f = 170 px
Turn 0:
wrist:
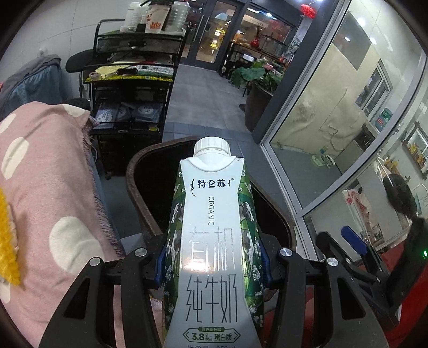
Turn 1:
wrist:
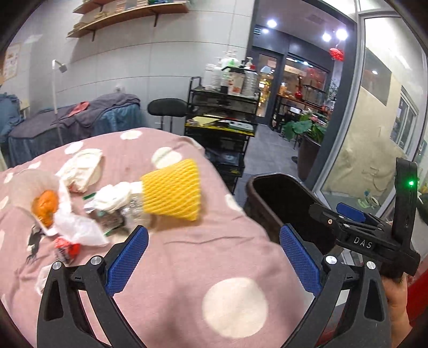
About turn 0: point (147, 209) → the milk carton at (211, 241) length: 15.4 centimetres
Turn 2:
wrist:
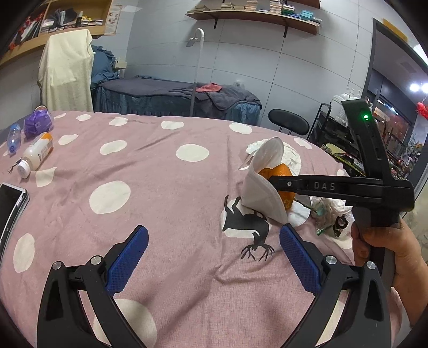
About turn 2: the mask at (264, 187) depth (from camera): 18.6 centimetres
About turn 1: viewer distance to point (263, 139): 319.0 centimetres
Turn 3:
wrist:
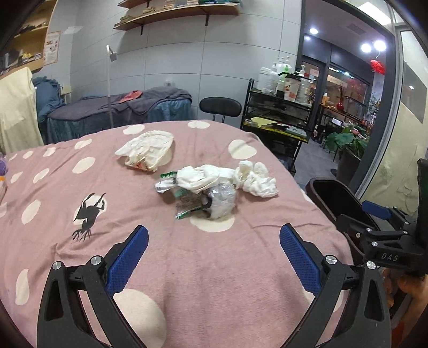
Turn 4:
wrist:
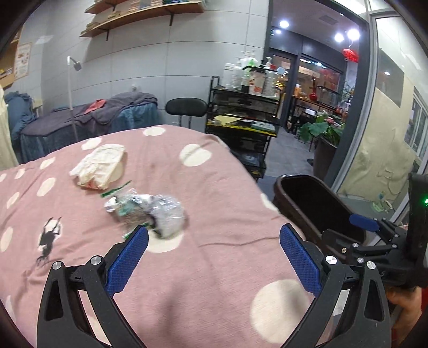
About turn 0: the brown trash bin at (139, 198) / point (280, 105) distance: 141.9 centimetres
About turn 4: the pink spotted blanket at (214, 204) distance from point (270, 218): 8.8 centimetres
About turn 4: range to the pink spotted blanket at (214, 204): 25.3 centimetres
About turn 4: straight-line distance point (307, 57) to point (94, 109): 469.1 centimetres
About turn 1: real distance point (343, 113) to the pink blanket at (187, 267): 167.6 centimetres
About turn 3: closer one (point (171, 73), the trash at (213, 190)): the trash at (213, 190)
